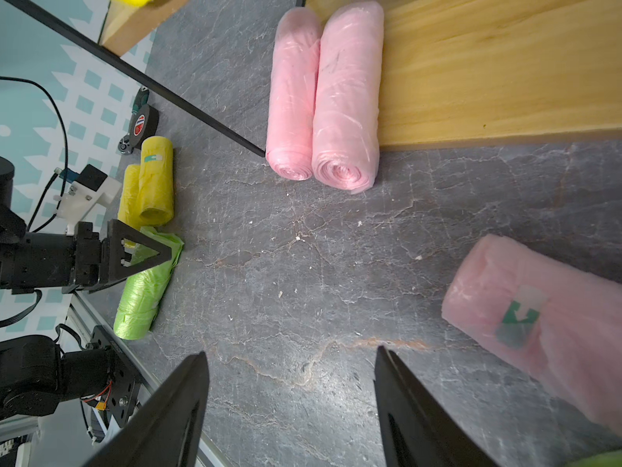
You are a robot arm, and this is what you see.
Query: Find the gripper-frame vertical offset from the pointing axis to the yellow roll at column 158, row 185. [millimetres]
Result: Shift 40 millimetres down.
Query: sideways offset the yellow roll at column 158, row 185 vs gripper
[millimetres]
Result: 203 millimetres to the left, more or less.
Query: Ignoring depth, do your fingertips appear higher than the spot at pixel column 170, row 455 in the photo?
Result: Yes.
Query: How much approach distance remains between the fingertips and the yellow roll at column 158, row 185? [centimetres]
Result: 32.4 centimetres ahead.
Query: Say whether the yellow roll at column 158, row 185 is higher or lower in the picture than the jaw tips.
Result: The yellow roll at column 158, row 185 is higher in the picture.
